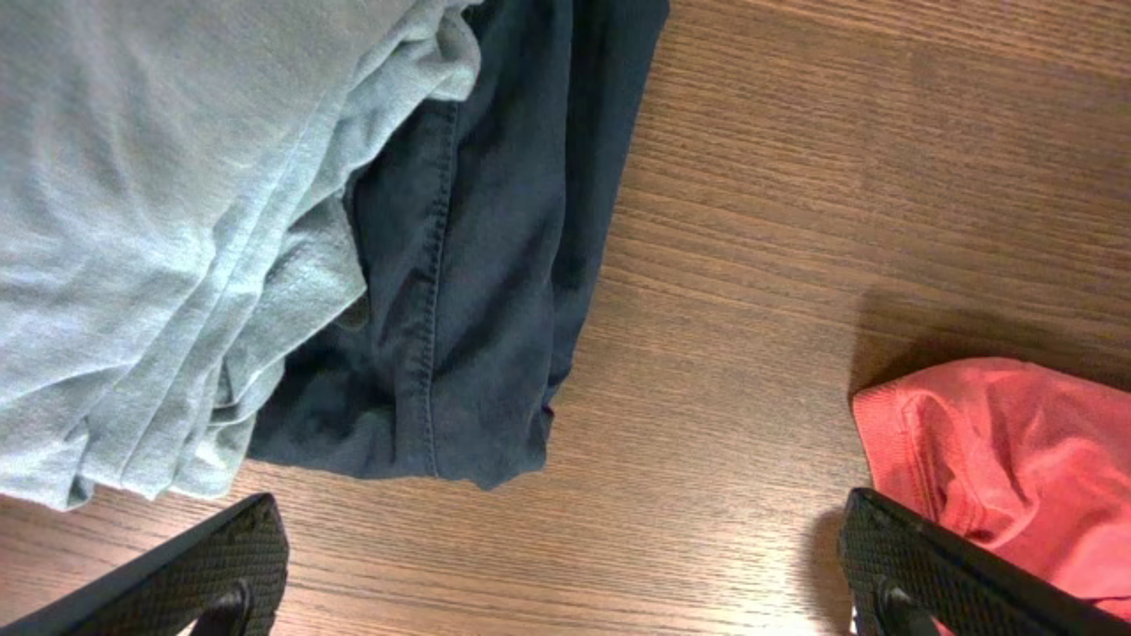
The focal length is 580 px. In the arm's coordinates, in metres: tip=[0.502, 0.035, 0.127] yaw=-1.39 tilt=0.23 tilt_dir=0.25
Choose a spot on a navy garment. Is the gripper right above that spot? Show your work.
Navy garment: at (414, 394)
Where the gripper would land: (571, 343)
Error right in the image ≈ -0.049 m
Error up in the image ≈ -0.009 m
Image right, in the arm's axes = (cos(yaw), sin(yaw)) = (cos(-1.39), sin(-1.39)) = (0.180, -0.984)
Image up, in the arm's axes = (-sin(yaw), cos(yaw)) = (0.984, 0.180)
Move = error right × image right + error up × image up = -0.049 × (0.180, -0.984) + (-0.009) × (0.984, 0.180) = (-0.018, 0.047) m
Target = tip + move = (0.502, 0.035) + (-0.018, 0.047) = (0.484, 0.082) m
Length of the move = √((-0.018)² + 0.047²) = 0.050 m
Lined up (within 0.02 m)? 0.050 ≥ 0.02, so no
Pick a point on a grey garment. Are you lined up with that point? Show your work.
Grey garment: at (198, 113)
Where the gripper would land: (571, 343)
Error right in the image ≈ -0.078 m
Error up in the image ≈ 0.069 m
Image right, in the arm's axes = (cos(yaw), sin(yaw)) = (cos(-1.39), sin(-1.39)) = (0.180, -0.984)
Image up, in the arm's axes = (-sin(yaw), cos(yaw)) = (0.984, 0.180)
Move = error right × image right + error up × image up = -0.078 × (0.180, -0.984) + 0.069 × (0.984, 0.180) = (0.054, 0.089) m
Target = tip + move = (0.502, 0.035) + (0.054, 0.089) = (0.556, 0.124) m
Length of the move = √(0.054² + 0.089²) = 0.104 m
Lined up (within 0.02 m)? 0.104 ≥ 0.02, so no
